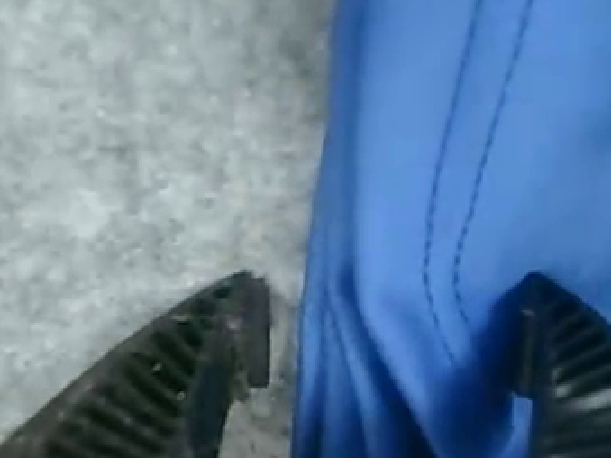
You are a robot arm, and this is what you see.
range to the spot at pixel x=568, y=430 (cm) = 9.5
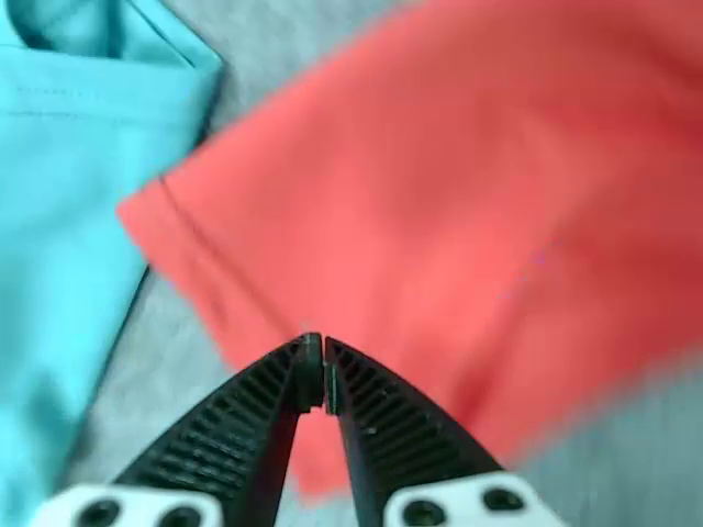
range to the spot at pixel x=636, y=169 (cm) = 15.9
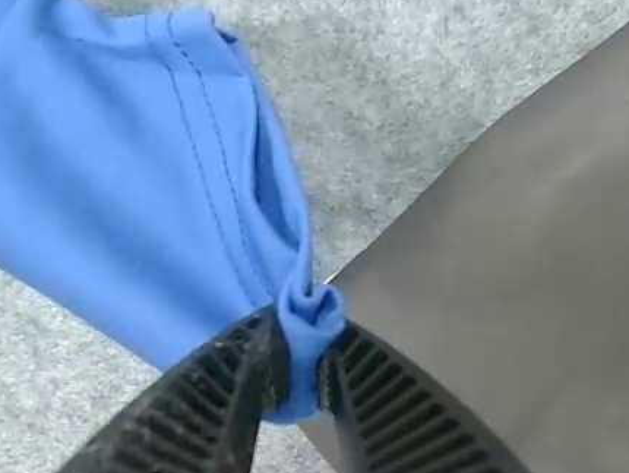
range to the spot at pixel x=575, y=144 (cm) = 17.0
